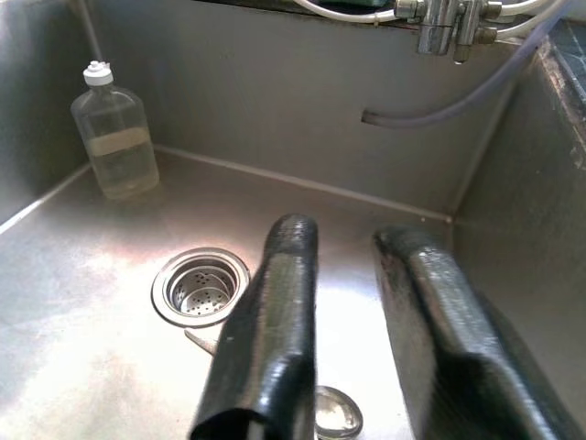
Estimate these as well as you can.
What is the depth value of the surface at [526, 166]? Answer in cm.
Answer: Approximately 26.6 cm.
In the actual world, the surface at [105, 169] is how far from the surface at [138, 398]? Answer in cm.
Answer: ~27.7 cm
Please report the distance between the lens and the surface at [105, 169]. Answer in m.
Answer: It's roughly 0.451 m from the lens.
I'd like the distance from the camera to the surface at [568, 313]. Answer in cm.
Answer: Around 17.8 cm.
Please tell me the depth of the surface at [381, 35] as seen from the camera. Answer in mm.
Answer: About 359 mm from the camera.
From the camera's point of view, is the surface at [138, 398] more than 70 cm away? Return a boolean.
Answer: False
